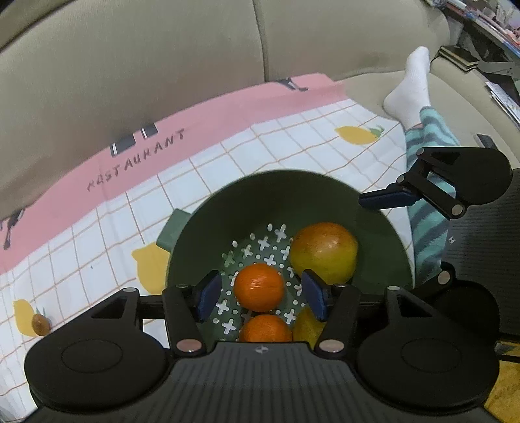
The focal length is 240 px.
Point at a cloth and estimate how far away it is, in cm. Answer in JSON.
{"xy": [428, 225], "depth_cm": 23.7}
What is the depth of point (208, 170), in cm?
29.8
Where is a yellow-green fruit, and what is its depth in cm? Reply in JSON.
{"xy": [325, 249], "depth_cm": 20.0}
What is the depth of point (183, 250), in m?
0.172
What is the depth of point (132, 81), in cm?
29.4
